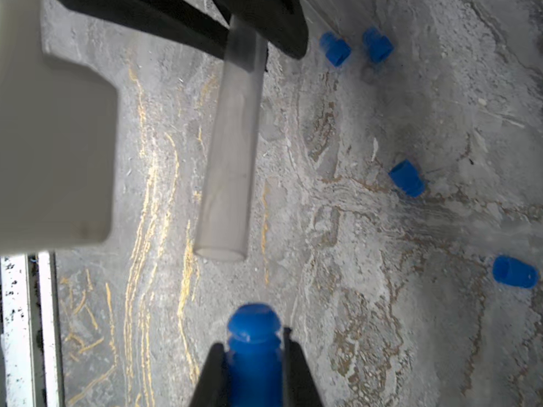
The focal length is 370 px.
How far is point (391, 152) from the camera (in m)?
0.26
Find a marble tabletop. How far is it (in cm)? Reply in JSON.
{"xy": [439, 348], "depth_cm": 23.4}
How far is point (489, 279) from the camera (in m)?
0.24
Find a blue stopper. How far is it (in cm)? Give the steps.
Location: (255, 373)
Endpoints: (228, 362), (281, 360)
Span in pixels = √((281 − 228)² + (362 − 360)²) = 53 px
True span ≈ 1.2 cm
Depth = focal length × true span ÷ span in pixels = 370 × 1.2 ÷ 53 = 8.4 cm
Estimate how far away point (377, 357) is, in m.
0.24
